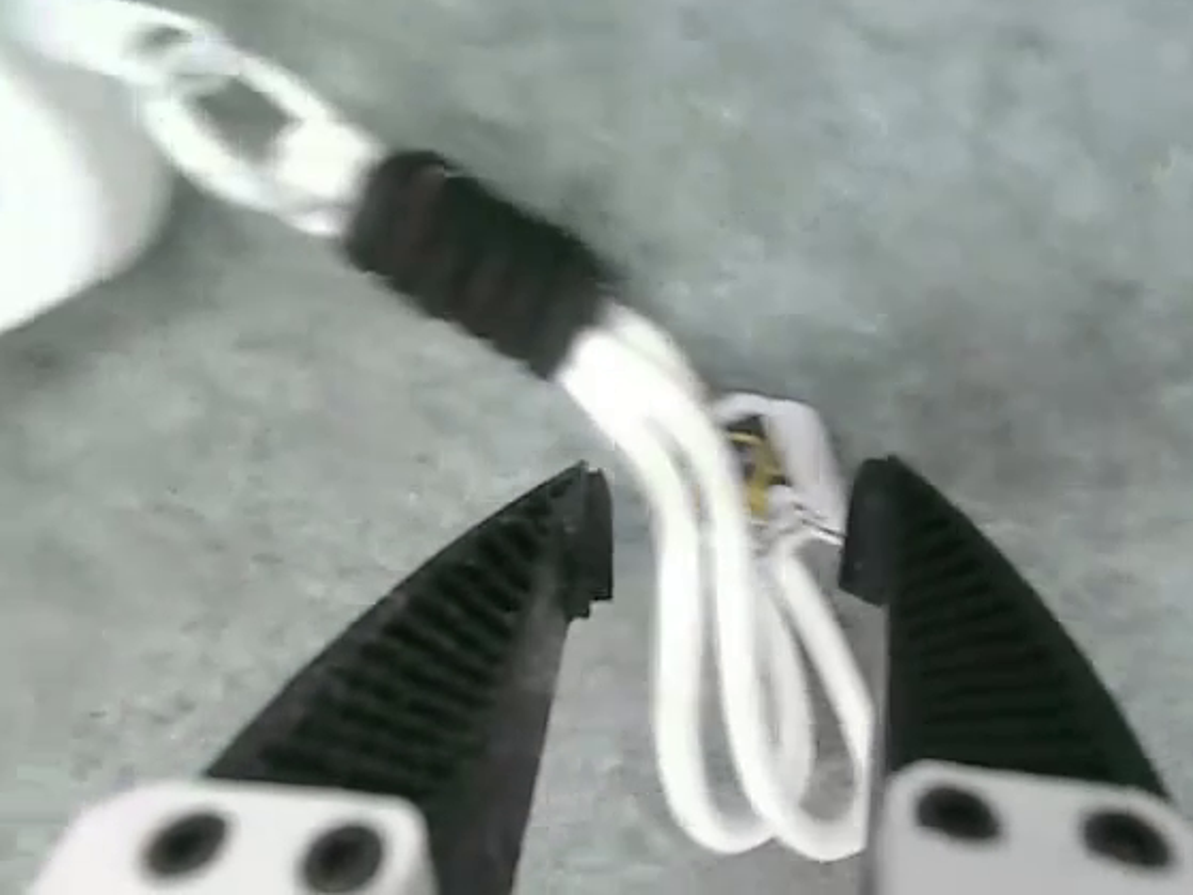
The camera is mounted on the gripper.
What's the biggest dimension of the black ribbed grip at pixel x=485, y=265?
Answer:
My estimate is 3.0 cm.
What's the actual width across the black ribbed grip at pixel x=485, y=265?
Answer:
Somewhere near 1.6 cm.
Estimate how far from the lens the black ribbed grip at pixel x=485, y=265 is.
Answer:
Estimated at 11.6 cm.
